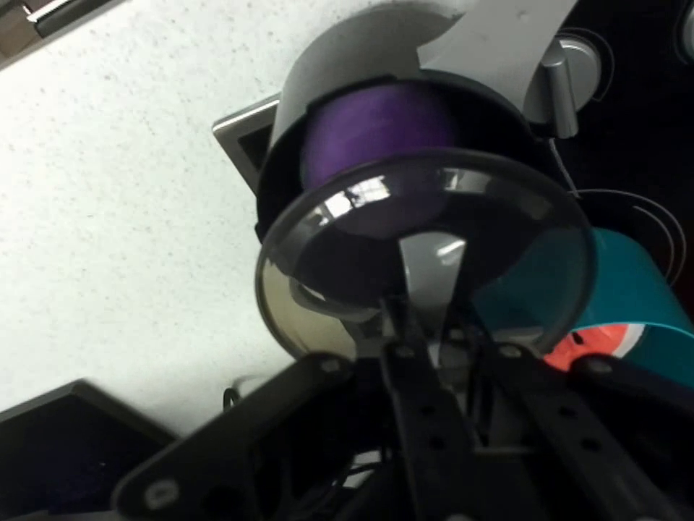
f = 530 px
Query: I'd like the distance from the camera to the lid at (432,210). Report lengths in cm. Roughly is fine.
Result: 16 centimetres.
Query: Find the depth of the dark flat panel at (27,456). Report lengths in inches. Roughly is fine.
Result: 21 inches.
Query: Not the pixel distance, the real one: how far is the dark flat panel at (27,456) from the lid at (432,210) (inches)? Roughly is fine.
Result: 22 inches.
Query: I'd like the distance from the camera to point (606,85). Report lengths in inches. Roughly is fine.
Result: 10 inches.
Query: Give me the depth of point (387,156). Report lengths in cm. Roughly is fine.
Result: 15 centimetres.
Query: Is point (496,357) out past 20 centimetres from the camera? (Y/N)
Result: N.
